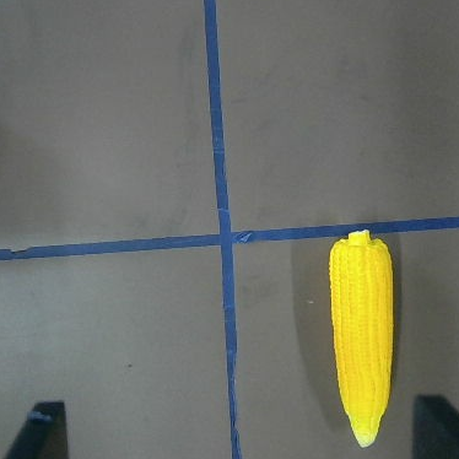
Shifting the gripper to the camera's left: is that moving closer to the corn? no
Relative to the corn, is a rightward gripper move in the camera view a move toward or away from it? toward
